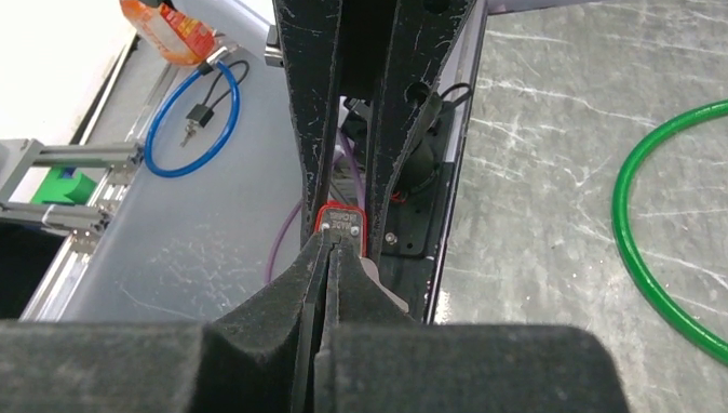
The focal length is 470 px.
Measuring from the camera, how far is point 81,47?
246.2cm

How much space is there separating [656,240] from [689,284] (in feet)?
0.142

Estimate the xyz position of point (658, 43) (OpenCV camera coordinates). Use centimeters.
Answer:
(31.7, -17.5, 50.3)

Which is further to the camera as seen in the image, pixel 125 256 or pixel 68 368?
pixel 125 256

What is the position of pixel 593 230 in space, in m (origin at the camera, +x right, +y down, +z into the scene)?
(0.208, 0.022, 0.432)

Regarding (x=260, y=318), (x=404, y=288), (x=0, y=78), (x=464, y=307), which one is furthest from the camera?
(x=0, y=78)

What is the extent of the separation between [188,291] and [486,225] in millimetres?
358

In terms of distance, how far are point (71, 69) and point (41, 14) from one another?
0.292 m

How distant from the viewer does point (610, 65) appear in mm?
512

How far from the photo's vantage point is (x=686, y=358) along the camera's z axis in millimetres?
361

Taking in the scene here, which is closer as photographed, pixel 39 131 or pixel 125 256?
pixel 125 256

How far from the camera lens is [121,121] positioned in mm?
2338

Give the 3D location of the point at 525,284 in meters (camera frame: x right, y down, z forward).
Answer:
(0.146, 0.070, 0.431)

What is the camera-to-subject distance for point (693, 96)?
1.507 ft

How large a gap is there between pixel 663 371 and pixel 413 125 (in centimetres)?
32.7

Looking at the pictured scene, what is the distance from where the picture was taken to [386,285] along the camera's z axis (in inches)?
18.84

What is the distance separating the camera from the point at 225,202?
0.619 metres

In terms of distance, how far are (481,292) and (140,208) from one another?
1.659 ft

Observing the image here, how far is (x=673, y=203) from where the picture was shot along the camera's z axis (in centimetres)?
41.8

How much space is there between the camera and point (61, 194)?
2.505 ft

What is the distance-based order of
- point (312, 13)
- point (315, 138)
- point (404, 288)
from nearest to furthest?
point (312, 13)
point (315, 138)
point (404, 288)

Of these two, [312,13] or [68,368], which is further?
[312,13]

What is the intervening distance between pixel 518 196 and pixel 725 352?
20.2cm
